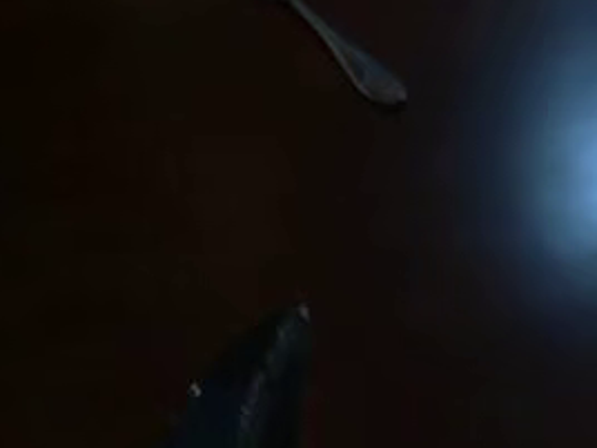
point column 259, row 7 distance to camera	447 millimeters
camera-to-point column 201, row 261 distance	331 millimeters
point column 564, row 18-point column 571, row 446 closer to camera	point column 571, row 446
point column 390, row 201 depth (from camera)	332 millimeters
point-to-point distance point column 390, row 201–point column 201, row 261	72 millimeters
